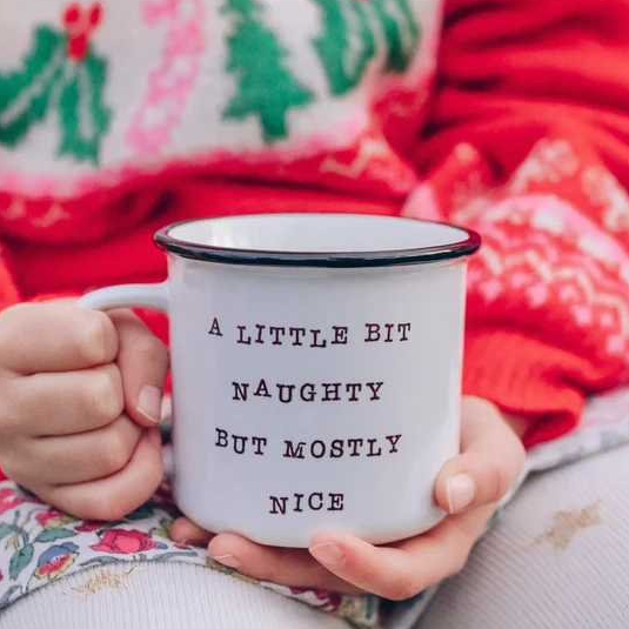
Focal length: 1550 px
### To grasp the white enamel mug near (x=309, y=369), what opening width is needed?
roughly 3.5 in

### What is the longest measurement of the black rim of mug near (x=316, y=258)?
roughly 3.4 in

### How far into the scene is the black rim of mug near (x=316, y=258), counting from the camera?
roughly 16.1 in

